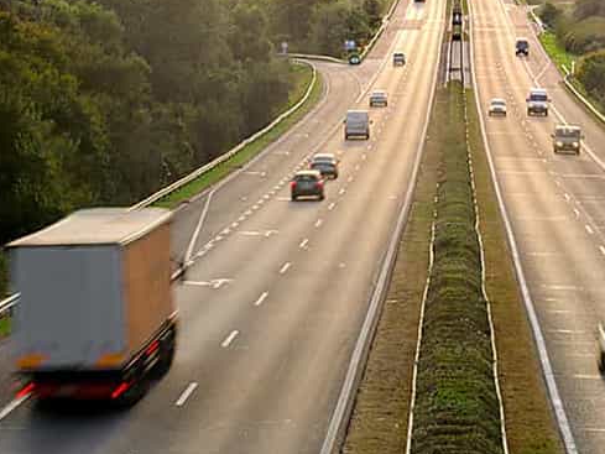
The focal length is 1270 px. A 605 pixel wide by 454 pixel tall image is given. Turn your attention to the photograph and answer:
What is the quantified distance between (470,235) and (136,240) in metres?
23.2

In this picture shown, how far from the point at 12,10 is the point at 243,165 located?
630 inches

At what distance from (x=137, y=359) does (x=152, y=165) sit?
153ft

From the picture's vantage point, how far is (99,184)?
62.7 metres

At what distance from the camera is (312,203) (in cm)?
6528

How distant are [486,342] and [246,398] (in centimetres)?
698

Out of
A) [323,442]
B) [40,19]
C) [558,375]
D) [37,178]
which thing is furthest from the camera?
[40,19]

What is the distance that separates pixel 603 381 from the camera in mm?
32080

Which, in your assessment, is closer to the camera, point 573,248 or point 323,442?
point 323,442

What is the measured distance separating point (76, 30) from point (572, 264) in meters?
39.9

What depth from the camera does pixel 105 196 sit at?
6402 centimetres

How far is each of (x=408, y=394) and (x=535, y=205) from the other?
3565 cm

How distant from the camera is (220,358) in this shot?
34.3 m

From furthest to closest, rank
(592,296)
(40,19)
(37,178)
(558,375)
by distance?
(40,19) > (37,178) > (592,296) > (558,375)

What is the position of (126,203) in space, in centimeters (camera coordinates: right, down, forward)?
(-909, -123, 6803)

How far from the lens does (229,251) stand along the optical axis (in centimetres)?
5135

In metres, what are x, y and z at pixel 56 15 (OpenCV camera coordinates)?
(-14.57, -12.64, 78.19)

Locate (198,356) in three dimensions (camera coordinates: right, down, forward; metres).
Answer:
(-2.74, 3.46, 34.51)

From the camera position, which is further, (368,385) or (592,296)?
(592,296)

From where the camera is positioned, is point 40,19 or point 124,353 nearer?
point 124,353

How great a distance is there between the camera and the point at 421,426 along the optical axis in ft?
83.8

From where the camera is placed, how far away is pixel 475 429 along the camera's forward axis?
81.3 feet

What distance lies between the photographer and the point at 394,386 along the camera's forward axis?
3103cm
